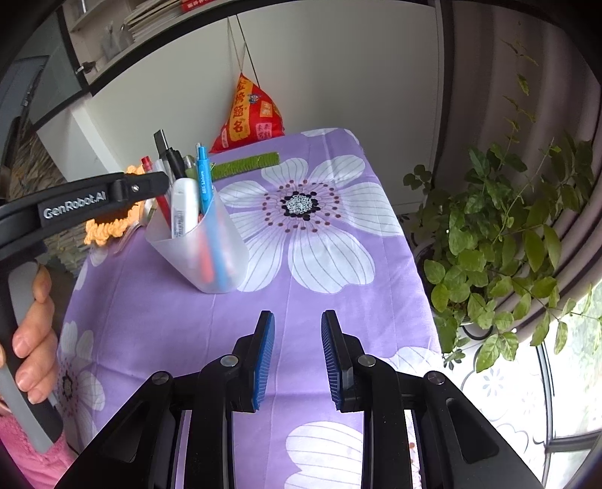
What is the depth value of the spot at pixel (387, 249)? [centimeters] Somewhere near 22.5 centimeters.
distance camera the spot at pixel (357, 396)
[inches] Its depth is about 2.7 inches.
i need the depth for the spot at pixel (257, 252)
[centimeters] It's about 25.7 centimeters away.
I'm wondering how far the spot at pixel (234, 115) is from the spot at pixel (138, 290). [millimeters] Looks like 411 millimeters.
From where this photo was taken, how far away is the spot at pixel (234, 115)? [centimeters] Close to 43.7 centimeters.
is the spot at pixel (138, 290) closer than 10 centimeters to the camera No.
